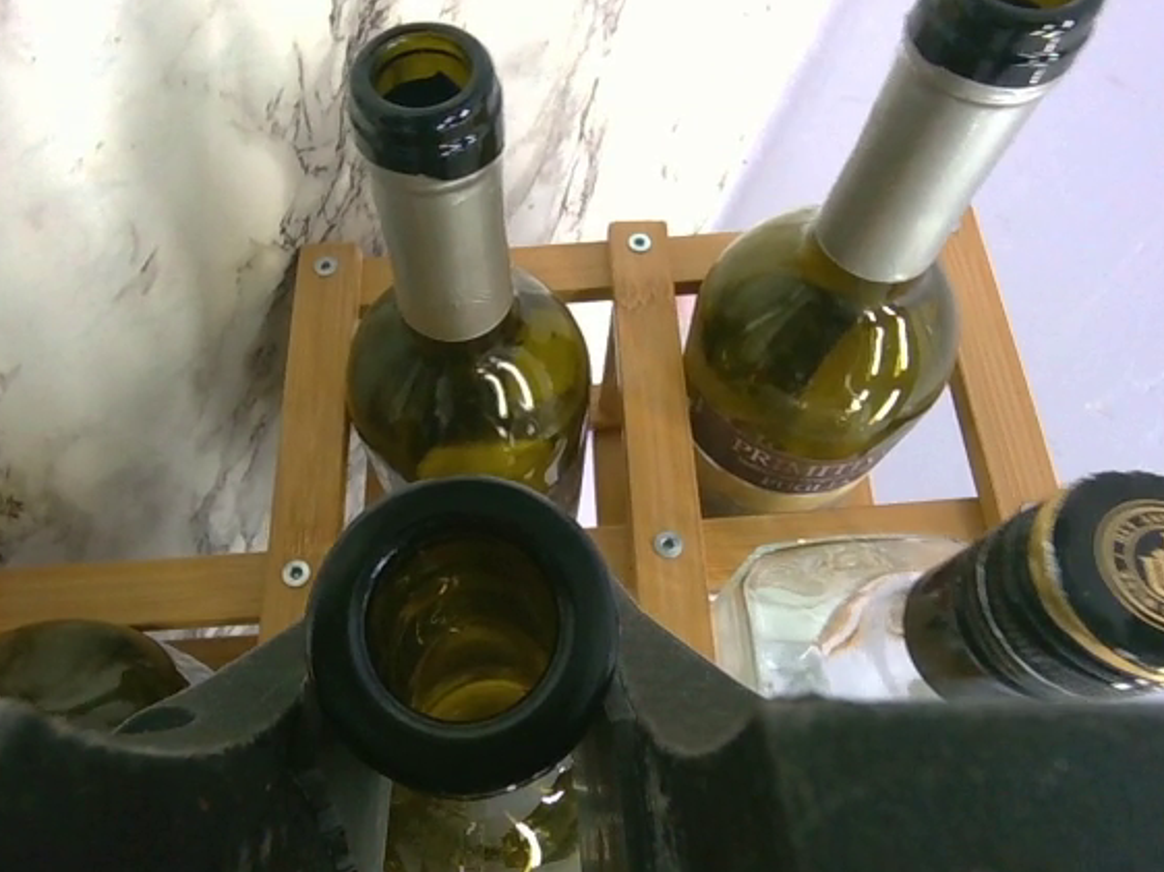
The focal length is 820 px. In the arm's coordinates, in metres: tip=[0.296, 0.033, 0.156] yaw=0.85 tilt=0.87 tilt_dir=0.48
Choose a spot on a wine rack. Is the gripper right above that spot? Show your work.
Wine rack: at (674, 556)
Going straight down, the gripper lands at: (45, 177)
Error right in the image ≈ 0.050 m
Error up in the image ≈ -0.078 m
Image right, in the arm's axes = (cos(yaw), sin(yaw)) = (cos(0.85), sin(0.85)) = (0.660, 0.751)
Image up, in the arm's axes = (-sin(yaw), cos(yaw)) = (-0.751, 0.660)
Move = error right · image right + error up · image up = 0.050 · (0.660, 0.751) + (-0.078) · (-0.751, 0.660) = (0.092, -0.014) m
Target = tip + move = (0.296, 0.033) + (0.092, -0.014) = (0.388, 0.019) m
Length of the move = √(0.092² + (-0.014)²) = 0.093 m
Lined up (within 0.02 m)? 0.093 ≥ 0.02, so no
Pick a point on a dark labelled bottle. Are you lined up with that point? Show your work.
Dark labelled bottle: at (462, 612)
Going straight down, the gripper lands at: (45, 177)
Error right in the image ≈ -0.014 m, after correcting for the viewing angle (in raw pixels, the point is right of the landing spot)
Error up in the image ≈ 0.033 m, after correcting for the viewing angle (in raw pixels, the point is below the landing spot)
Image right, in the arm's axes = (cos(yaw), sin(yaw)) = (cos(0.85), sin(0.85)) = (0.660, 0.751)
Image up, in the arm's axes = (-sin(yaw), cos(yaw)) = (-0.751, 0.660)
Move = error right · image right + error up · image up = -0.014 · (0.660, 0.751) + 0.033 · (-0.751, 0.660) = (-0.034, 0.011) m
Target = tip + move = (0.296, 0.033) + (-0.034, 0.011) = (0.262, 0.044) m
Length of the move = √((-0.034)² + 0.011²) = 0.036 m
Lined up (within 0.02 m)? 0.036 ≥ 0.02, so no
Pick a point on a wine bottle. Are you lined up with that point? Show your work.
Wine bottle: at (821, 342)
Going straight down, the gripper lands at: (45, 177)
Error right in the image ≈ 0.105 m
Error up in the image ≈ -0.036 m
Image right, in the arm's axes = (cos(yaw), sin(yaw)) = (cos(0.85), sin(0.85)) = (0.660, 0.751)
Image up, in the arm's axes = (-sin(yaw), cos(yaw)) = (-0.751, 0.660)
Move = error right · image right + error up · image up = 0.105 · (0.660, 0.751) + (-0.036) · (-0.751, 0.660) = (0.096, 0.055) m
Target = tip + move = (0.296, 0.033) + (0.096, 0.055) = (0.392, 0.088) m
Length of the move = √(0.096² + 0.055²) = 0.111 m
Lined up (within 0.02 m)? 0.111 ≥ 0.02, so no
